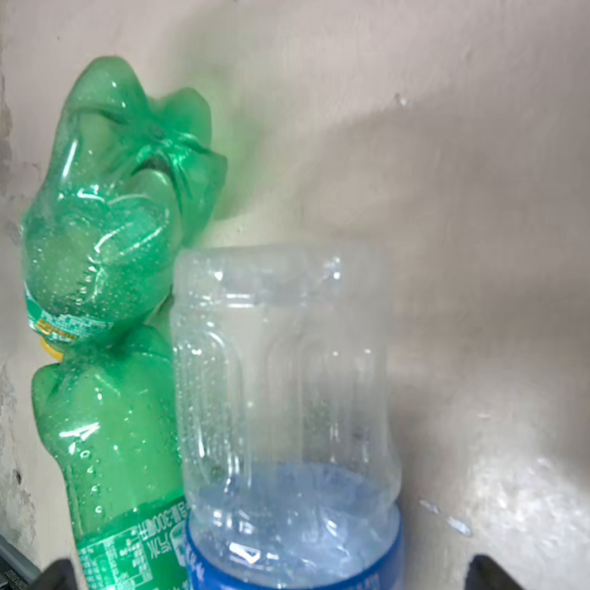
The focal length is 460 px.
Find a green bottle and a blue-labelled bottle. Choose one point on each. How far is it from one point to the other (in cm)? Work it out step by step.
Green bottle: pixel (125, 200), depth ~ 13.2 cm
Blue-labelled bottle: pixel (328, 542), depth ~ 10.6 cm
Offset across the image ~ 9.8 cm
Depth offset = 13.2 - 10.6 = 2.6 cm
Total distance = sqrt(offset across the image**2 + depth offset**2) = sqrt(9.8**2 + 2.6**2) = 10.1 cm
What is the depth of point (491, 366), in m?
0.12
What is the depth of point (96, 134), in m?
0.13
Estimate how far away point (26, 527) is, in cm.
38.9
